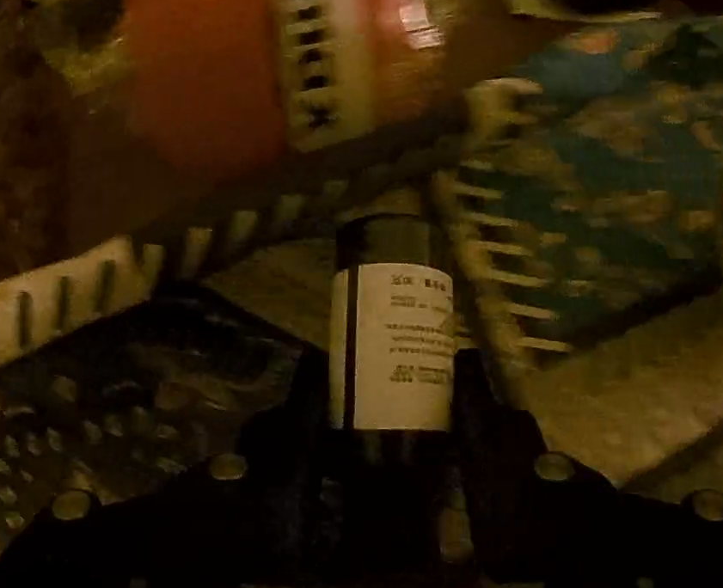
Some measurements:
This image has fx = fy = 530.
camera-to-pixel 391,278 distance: 105 mm
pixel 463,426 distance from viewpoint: 98 mm
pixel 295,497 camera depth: 79 mm
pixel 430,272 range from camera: 108 mm
